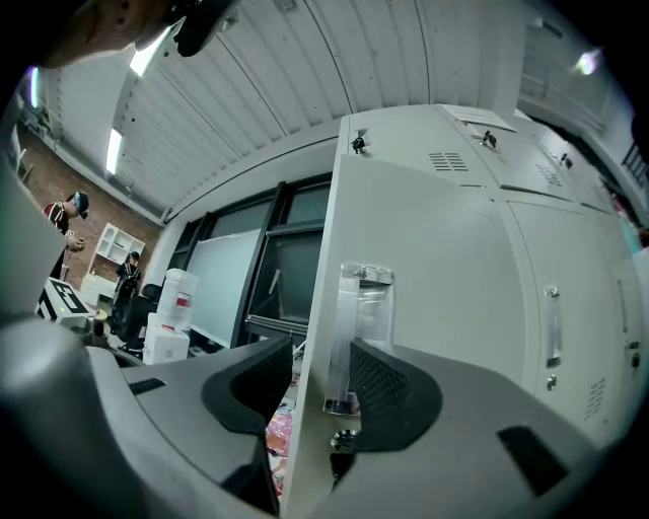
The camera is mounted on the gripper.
depth reading for the point at [238, 174]: 1.6m.
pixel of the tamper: Not visible.
lens-to-point at [215, 267] distance: 1.7m.
upright pull handle pixel: [345, 329]
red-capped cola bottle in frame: 0.
